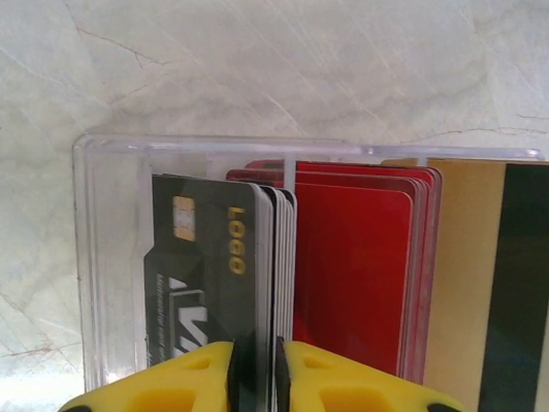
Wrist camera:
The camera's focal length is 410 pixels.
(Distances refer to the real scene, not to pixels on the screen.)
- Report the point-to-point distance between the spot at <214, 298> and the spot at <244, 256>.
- Best guess: 1.5 cm.
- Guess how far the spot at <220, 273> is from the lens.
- Roughly 9.1 cm.
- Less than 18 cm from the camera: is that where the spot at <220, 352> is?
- yep
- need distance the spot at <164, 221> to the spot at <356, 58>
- Around 9.9 cm, point to point.
